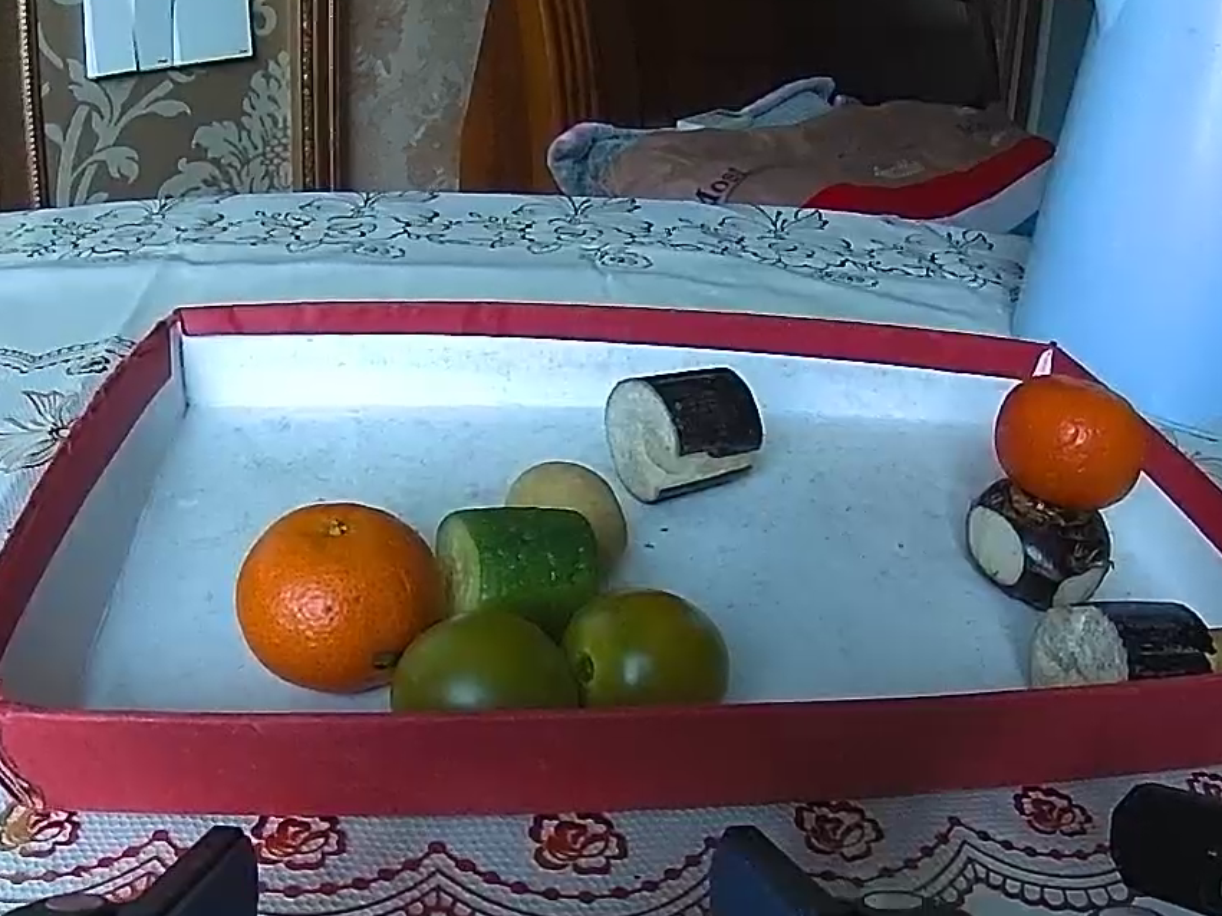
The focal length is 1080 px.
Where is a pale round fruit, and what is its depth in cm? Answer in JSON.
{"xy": [549, 485], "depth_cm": 26.5}
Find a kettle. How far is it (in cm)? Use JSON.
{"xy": [1186, 240], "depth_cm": 37.1}
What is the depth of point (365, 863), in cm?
19.5
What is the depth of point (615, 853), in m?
0.20
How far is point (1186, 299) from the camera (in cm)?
37.9
